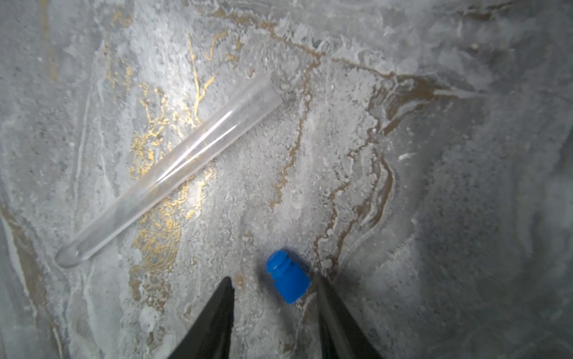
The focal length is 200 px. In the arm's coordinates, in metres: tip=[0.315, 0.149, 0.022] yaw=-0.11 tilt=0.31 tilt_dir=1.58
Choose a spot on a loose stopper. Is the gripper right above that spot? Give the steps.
Loose stopper: at (288, 277)
Spot straight below the gripper: (279, 282)
Gap right in the picture ≈ 0.005 m
Gap up in the picture ≈ 0.004 m
Picture right, in the arm's axes = (cos(yaw), sin(yaw)) = (cos(-0.11), sin(-0.11)) = (0.994, -0.110)
Picture up, in the arm's axes = (-sin(yaw), cos(yaw)) = (0.110, 0.994)
Move = gap right * picture right + gap up * picture up = 0.005 * (0.994, -0.110) + 0.004 * (0.110, 0.994) = (0.005, 0.003) m
Target = tip + move = (0.315, 0.149) + (0.005, 0.003) = (0.320, 0.152) m
Length of the move = sqrt(0.005^2 + 0.003^2) = 0.006 m
Lined up (within 0.02 m)? 0.006 < 0.02, so yes
